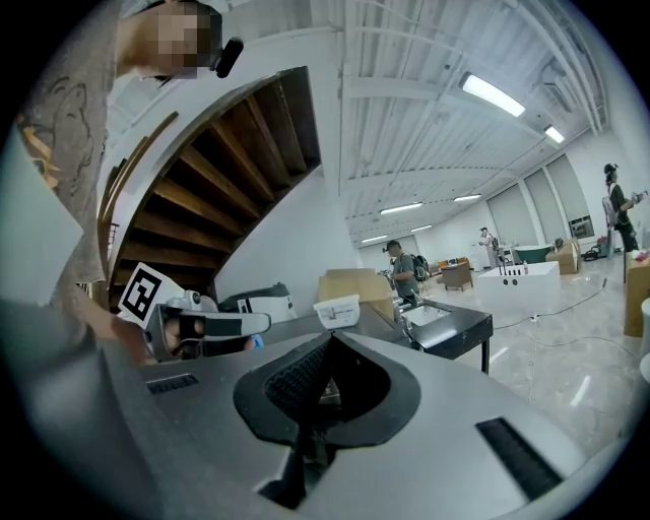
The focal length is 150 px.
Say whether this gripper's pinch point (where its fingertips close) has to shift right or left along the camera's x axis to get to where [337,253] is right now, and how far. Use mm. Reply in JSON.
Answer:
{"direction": "right", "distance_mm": 92}

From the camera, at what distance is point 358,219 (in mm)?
4463

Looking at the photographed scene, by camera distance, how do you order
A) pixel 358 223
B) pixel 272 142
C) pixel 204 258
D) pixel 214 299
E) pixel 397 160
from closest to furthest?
pixel 272 142 < pixel 204 258 < pixel 214 299 < pixel 397 160 < pixel 358 223

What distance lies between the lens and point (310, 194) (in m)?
1.890

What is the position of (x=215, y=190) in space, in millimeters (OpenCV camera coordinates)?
(-948, -560, 1027)

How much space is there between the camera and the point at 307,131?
4.417 feet

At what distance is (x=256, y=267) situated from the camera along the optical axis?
1.765 metres

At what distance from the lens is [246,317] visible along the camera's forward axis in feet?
0.532

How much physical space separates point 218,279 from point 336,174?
83.11 inches

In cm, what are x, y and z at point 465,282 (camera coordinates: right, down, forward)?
(382.2, 69.6, 349.9)

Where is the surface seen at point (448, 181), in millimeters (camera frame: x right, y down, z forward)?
(2899, -1908, 3002)

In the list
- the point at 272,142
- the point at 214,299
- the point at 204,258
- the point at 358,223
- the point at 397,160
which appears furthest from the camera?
the point at 358,223

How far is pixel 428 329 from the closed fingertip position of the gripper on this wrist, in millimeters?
1051

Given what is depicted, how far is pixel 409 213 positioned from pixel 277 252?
4.393 metres

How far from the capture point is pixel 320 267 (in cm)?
185.0

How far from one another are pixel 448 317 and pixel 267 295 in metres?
1.429

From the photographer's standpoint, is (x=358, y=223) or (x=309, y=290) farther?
(x=358, y=223)

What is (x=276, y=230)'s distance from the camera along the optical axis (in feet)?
5.935

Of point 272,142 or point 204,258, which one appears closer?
point 272,142

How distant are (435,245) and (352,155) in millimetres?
4581

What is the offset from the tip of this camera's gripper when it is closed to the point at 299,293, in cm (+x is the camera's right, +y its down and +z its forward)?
(-37.4, 36.2, 168.0)

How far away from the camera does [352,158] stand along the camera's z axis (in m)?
2.026

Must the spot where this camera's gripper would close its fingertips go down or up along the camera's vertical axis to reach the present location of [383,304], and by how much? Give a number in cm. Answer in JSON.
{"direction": "down", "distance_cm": 27.8}

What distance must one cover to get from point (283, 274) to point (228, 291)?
0.796 m

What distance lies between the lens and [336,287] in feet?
3.877

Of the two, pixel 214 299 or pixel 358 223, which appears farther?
pixel 358 223

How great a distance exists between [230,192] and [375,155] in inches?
79.97
